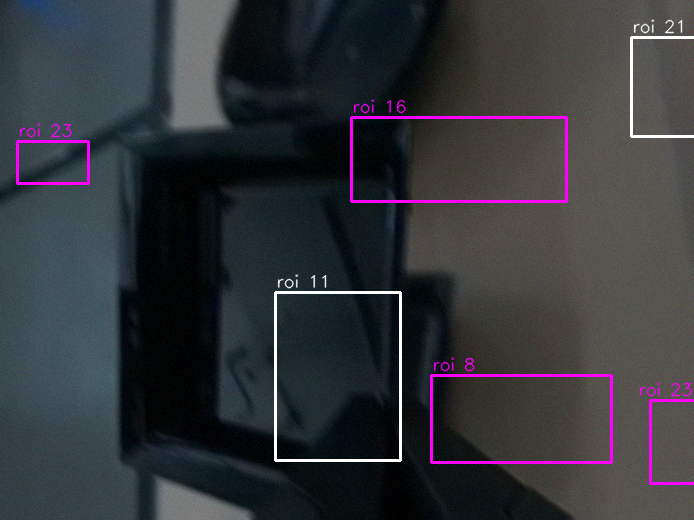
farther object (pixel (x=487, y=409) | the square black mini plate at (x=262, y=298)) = pixel (x=487, y=409)
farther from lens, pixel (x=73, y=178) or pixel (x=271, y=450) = pixel (x=73, y=178)
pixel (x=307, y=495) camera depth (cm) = 7.0
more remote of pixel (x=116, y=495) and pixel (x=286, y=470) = pixel (x=116, y=495)
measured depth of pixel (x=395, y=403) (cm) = 10.1
